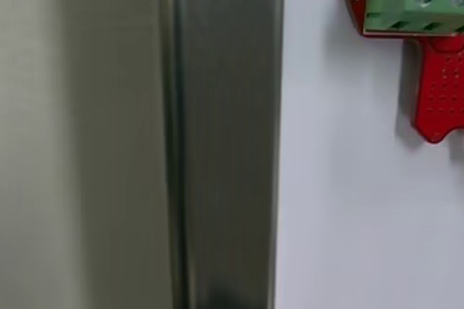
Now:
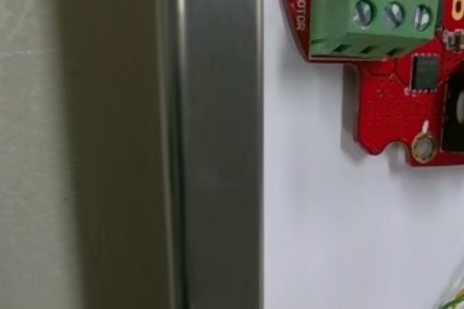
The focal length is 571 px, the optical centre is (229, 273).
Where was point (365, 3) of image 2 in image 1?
moved
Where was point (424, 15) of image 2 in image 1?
moved
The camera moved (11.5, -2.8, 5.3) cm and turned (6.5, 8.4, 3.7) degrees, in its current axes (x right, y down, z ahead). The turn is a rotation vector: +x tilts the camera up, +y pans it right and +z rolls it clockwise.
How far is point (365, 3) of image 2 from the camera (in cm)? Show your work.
Match in image 1: it moved, so can't triangulate
Depth ≈ 9.1 cm
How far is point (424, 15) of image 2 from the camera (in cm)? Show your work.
Match in image 1: it moved, so can't triangulate
Depth ≈ 9.3 cm
